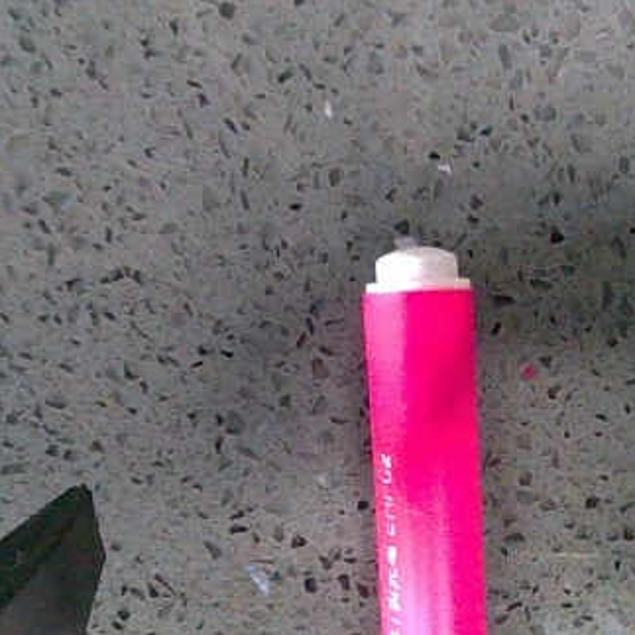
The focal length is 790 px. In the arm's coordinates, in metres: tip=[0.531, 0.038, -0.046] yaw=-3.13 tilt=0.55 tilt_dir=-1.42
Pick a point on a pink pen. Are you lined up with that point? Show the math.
Pink pen: at (419, 309)
Where the gripper would land: (406, 500)
Error right in the picture ≈ 0.001 m
Error up in the picture ≈ 0.027 m
Picture right, in the arm's axes = (cos(yaw), sin(yaw)) = (cos(-3.13), sin(-3.13)) = (-1.000, -0.012)
Picture up, in the arm's axes = (-sin(yaw), cos(yaw)) = (0.012, -1.000)
Move = error right · picture right + error up · picture up = 0.001 · (-1.000, -0.012) + 0.027 · (0.012, -1.000) = (-0.001, -0.027) m
Target = tip + move = (0.531, 0.038) + (-0.001, -0.027) = (0.530, 0.011) m
Distance to move = √((-0.001)² + (-0.027)²) = 0.027 m
Lined up (within 0.02 m)? 0.027 ≥ 0.02, so no
